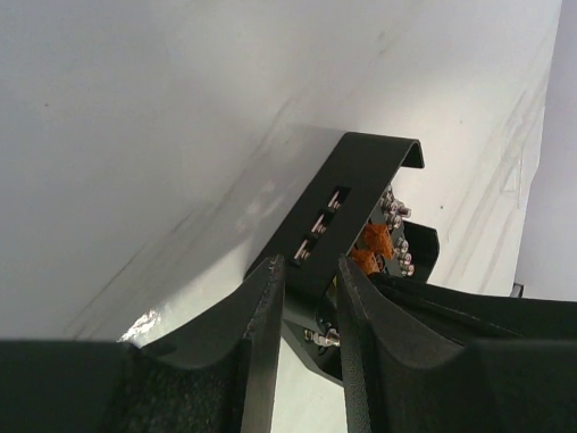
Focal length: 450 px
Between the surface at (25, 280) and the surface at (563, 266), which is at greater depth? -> The surface at (563, 266)
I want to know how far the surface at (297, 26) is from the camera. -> 15.6 cm
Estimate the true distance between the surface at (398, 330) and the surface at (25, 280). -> 8.4 cm
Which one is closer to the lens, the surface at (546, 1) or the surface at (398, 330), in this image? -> The surface at (398, 330)
